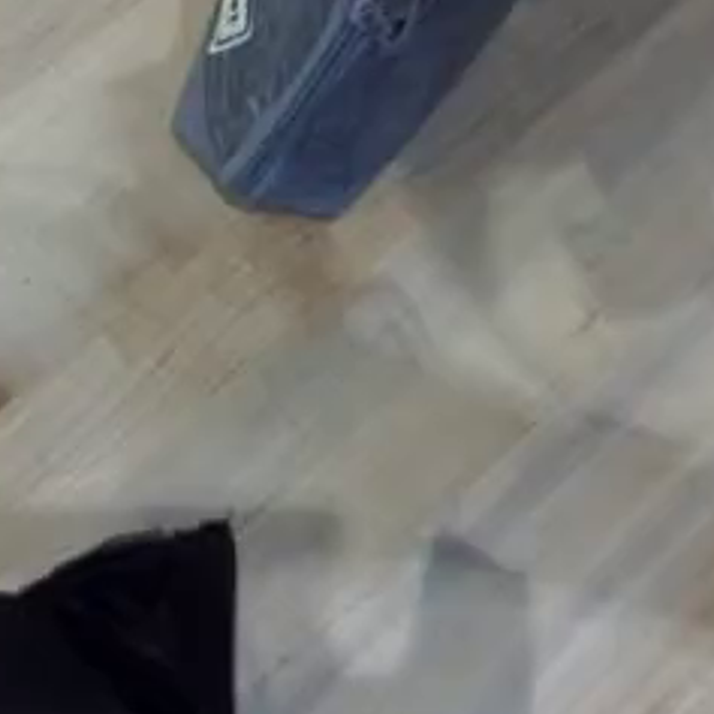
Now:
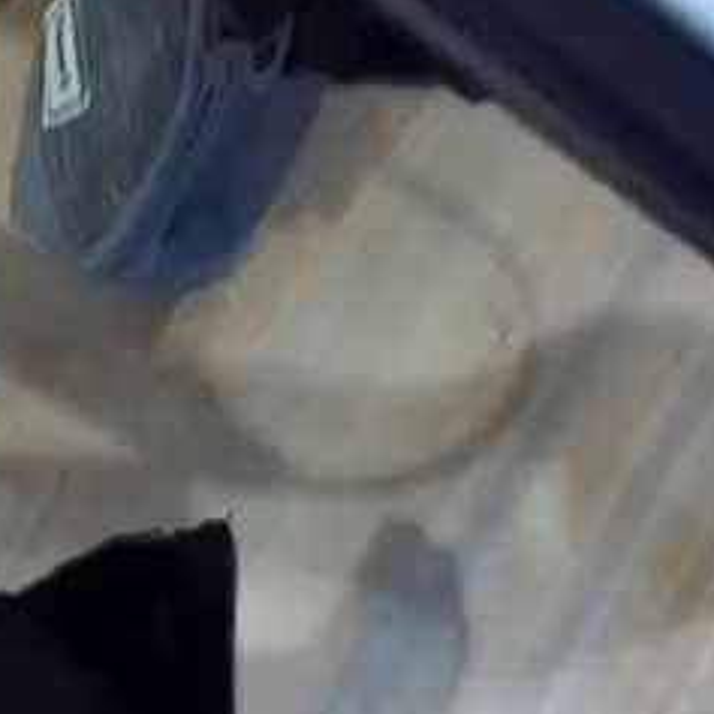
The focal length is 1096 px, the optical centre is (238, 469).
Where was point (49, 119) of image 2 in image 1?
[215, 46]
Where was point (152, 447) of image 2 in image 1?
[248, 345]
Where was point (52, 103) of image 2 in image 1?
[220, 34]
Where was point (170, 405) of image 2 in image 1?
[271, 313]
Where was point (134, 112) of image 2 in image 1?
[280, 41]
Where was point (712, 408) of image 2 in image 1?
out of view
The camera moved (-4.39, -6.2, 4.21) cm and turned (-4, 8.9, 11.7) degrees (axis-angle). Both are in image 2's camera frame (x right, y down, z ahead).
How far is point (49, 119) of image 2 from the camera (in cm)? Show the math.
In image 1: (215, 46)
Lens distortion: small
Corrected for the turn = (215, 46) rotated by (4, -8.9, -11.7) degrees = (-58, -22)
Shift in y = -22 - 119 = -141 px
Pixels from centre = -22 - 469 = -491 px
Depth = (focal length · move down - pixels from centre · move ahead) / shift = (1096 · (-6.2) - (-491) · 4.21) / (-141) = (-6795.2 - (-2067.11)) / (-141) = -4728.09 / (-141) = 33.5 cm
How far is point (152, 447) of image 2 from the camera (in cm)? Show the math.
In image 1: (248, 345)
Lens distortion: small
Corrected for the turn = (248, 345) rotated by (4, -8.9, -11.7) degrees = (43, 283)
Shift in y = 283 - 447 = -164 px
Pixels from centre = 283 - 469 = -186 px
Depth = (focal length · move down - pixels from centre · move ahead) / shift = (1096 · (-6.2) - (-186) · 4.21) / (-164) = (-6795.2 - (-783.06)) / (-164) = -6012.14 / (-164) = 36.7 cm
